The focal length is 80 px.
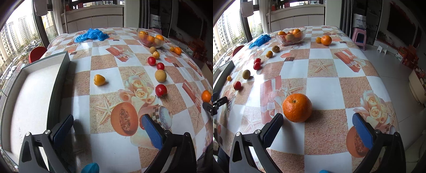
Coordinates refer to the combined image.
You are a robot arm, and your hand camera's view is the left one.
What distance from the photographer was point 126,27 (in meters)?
0.471

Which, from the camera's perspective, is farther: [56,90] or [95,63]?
[95,63]

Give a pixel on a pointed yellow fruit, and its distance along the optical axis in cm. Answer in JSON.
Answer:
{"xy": [99, 80], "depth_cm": 14.3}

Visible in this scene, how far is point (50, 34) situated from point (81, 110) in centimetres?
183.5

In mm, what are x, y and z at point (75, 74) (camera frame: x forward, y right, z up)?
(177, -73, 37)

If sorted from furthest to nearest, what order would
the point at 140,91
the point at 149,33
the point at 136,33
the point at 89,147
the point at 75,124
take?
the point at 136,33
the point at 149,33
the point at 140,91
the point at 75,124
the point at 89,147

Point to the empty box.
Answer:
[33, 96]

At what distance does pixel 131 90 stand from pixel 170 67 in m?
0.163

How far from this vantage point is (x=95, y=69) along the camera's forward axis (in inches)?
7.20

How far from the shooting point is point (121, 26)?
1215 millimetres

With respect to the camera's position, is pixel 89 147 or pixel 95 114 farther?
pixel 95 114

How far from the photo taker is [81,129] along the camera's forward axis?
0.352 ft

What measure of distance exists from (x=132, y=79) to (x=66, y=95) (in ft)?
0.431

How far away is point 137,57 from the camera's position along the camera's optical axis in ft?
0.682

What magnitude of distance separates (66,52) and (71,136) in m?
0.188

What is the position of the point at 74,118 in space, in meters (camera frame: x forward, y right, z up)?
(0.118, -0.052, -0.043)

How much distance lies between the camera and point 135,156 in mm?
80

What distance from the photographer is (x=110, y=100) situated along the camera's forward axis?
133mm

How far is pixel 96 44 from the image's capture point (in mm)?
271
